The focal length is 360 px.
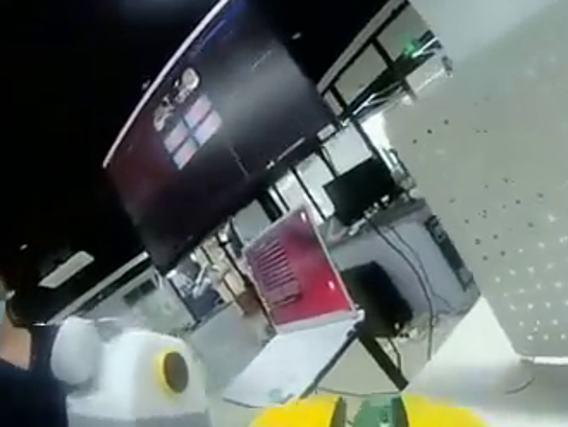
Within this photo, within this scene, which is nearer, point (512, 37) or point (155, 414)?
point (155, 414)

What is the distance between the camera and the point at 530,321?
0.346 metres

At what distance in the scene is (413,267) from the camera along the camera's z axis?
98.04 inches

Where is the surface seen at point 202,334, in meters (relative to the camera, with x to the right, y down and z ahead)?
(-1.102, 1.528, 4.453)

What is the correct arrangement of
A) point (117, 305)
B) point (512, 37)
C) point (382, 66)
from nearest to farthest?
point (512, 37), point (382, 66), point (117, 305)

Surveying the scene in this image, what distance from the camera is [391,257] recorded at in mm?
2579

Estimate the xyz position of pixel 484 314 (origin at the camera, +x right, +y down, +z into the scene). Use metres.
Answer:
(0.359, 0.186, 0.574)

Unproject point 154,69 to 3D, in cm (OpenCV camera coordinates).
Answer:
(-112.7, -117.0, 273.9)

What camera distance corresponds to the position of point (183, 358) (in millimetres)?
188

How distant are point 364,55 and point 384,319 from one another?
3.216 m

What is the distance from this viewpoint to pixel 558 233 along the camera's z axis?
270 millimetres

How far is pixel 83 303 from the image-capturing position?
5.575 metres

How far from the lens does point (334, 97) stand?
490.7cm

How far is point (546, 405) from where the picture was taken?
0.292 m

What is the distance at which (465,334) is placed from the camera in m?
0.560

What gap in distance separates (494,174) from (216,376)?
14.711 feet

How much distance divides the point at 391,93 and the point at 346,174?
166.7 cm

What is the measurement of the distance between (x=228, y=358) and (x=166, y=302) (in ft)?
6.270

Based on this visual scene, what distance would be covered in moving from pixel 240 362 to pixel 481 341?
167.64 inches

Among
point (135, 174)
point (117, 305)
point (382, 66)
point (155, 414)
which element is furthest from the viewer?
point (117, 305)

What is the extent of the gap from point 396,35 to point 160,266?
3.765 m

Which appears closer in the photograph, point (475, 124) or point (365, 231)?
point (475, 124)
